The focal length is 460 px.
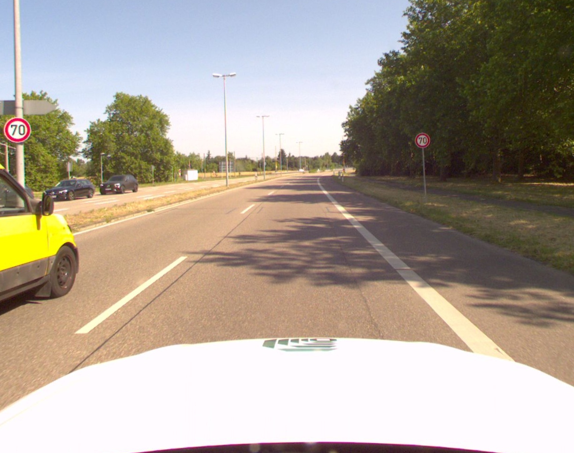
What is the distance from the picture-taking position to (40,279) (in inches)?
211

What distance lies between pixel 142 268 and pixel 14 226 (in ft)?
9.09

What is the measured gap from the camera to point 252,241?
10.00 metres

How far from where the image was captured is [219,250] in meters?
9.08

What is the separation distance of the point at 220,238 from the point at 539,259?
6.43 meters

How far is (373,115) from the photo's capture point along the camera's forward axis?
50446mm

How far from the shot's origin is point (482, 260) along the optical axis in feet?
24.7

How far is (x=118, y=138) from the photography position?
78.4 m

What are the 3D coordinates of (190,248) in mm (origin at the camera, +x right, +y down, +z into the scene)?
(-1930, 396, 9275)

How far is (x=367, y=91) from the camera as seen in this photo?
2508 inches

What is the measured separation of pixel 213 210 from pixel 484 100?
1363 centimetres

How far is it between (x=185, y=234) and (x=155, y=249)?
7.02 feet

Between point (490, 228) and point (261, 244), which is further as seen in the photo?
point (490, 228)

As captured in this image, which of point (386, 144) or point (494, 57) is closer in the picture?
point (494, 57)

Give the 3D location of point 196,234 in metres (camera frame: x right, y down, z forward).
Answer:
(-2.20, 0.15, 11.17)

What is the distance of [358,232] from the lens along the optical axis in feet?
36.5

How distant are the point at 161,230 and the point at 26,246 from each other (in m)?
7.07

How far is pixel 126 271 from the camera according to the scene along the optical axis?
23.9ft

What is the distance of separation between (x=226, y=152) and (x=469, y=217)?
3006 cm

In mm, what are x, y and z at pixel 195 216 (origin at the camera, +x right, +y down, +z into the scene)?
(-3147, -400, 15797)

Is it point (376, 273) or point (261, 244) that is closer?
point (376, 273)

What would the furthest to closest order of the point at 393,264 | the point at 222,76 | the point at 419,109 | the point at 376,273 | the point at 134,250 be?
the point at 222,76 → the point at 419,109 → the point at 134,250 → the point at 393,264 → the point at 376,273

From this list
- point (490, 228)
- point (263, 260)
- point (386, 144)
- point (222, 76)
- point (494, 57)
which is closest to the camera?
point (263, 260)
